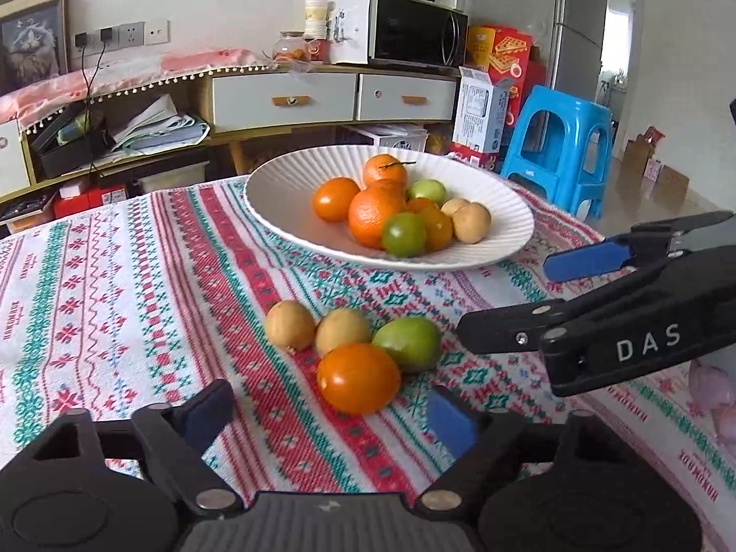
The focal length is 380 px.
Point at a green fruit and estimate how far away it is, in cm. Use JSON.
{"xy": [406, 342], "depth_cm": 17.5}
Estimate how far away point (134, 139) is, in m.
0.873
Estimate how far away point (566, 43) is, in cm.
113.5
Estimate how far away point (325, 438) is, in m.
0.153
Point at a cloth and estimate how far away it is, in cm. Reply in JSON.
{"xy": [84, 278], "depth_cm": 22.9}
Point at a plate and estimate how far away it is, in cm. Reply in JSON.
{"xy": [289, 179], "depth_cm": 29.9}
